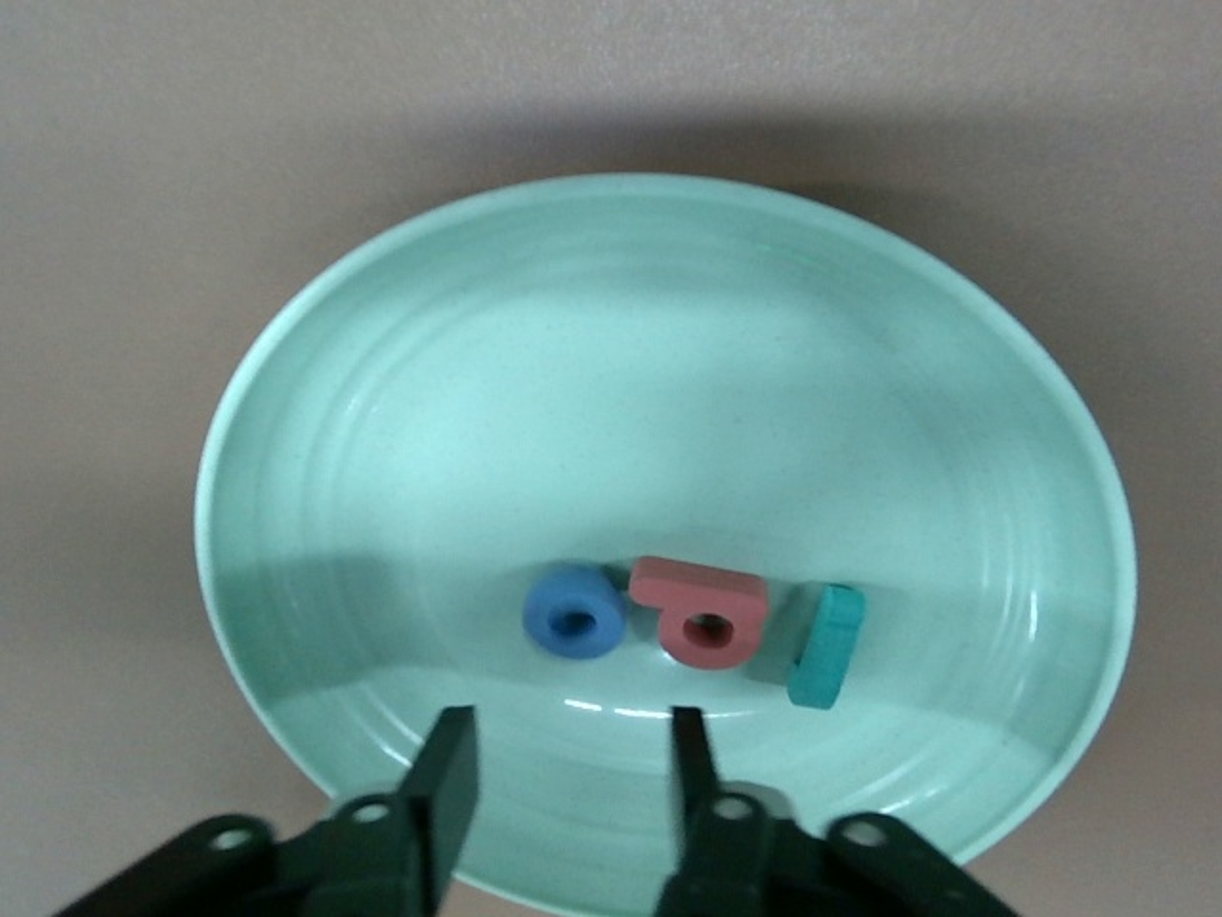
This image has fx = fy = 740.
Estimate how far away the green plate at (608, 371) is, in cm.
14.9
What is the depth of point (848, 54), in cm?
12.6
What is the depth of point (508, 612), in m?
0.18
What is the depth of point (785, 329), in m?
0.14
